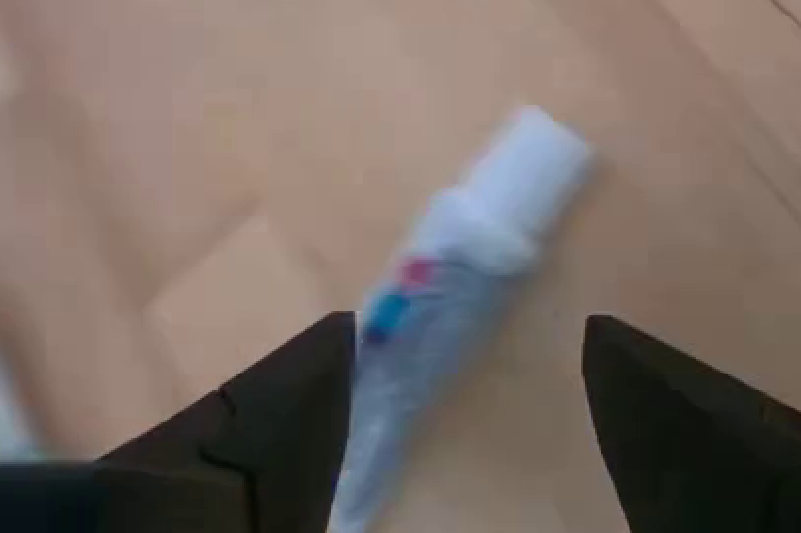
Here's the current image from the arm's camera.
[request] I want to know the distance between the gripper fingertips and the white toothpaste tube at (468, 254).
[reply] I estimate 1.4 centimetres.
